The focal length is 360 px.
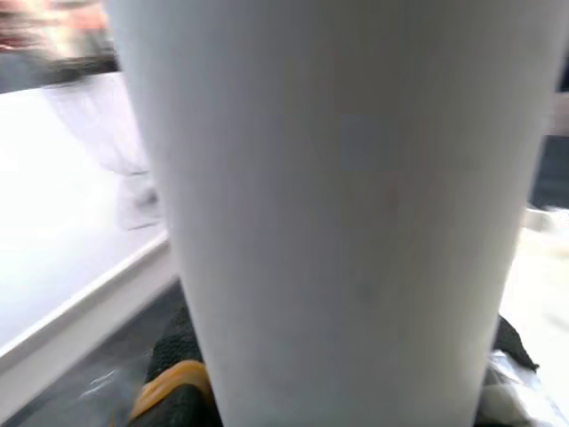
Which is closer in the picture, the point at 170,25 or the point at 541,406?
the point at 170,25

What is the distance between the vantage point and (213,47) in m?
0.040

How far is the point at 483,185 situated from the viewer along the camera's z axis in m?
0.046

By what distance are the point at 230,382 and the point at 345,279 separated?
0.032 m

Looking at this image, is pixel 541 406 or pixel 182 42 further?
pixel 541 406

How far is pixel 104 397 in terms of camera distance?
27.7cm

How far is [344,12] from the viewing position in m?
0.037

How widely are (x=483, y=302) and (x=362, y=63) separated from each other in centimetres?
4.1

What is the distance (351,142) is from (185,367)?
0.177 ft

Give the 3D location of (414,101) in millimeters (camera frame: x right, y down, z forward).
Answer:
(15, -12, 41)

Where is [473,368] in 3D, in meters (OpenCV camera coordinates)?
(0.032, 0.027, 0.061)

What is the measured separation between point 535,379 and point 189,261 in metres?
0.064

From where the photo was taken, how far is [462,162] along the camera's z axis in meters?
0.044

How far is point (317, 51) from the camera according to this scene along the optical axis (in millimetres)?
39

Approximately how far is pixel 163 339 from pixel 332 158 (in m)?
0.056

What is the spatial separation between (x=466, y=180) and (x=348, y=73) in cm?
2.0

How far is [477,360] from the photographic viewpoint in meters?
0.061

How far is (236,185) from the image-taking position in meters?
0.047

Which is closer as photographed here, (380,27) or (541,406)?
(380,27)

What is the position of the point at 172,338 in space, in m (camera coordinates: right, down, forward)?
(-0.023, 0.026, 0.075)

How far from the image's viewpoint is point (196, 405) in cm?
6.6
